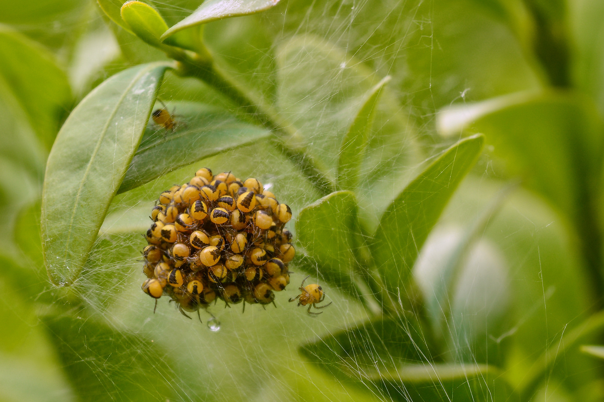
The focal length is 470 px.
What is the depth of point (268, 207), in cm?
3.4
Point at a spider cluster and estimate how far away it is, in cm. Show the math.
Pixel: (217, 242)
Edge pixels: (145, 258), (288, 230)
Size in pixels = √((288 − 145)² + (258 − 230)²) = 146 px
True size ≈ 1.0 cm
Distance = focal length × true size ÷ size in pixels = 470 × 1.0 ÷ 146 = 3.2 cm
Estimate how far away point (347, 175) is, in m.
0.04
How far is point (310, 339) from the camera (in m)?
0.04
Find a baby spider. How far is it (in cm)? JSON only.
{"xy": [310, 296], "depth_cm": 3.6}
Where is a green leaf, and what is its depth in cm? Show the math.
Pixel: (92, 166)
Edge pixels: (49, 274), (138, 66)
Size in pixels = √((138 − 49)² + (274 − 66)²) = 226 px
True size ≈ 1.6 cm
Distance = focal length × true size ÷ size in pixels = 470 × 1.6 ÷ 226 = 3.3 cm
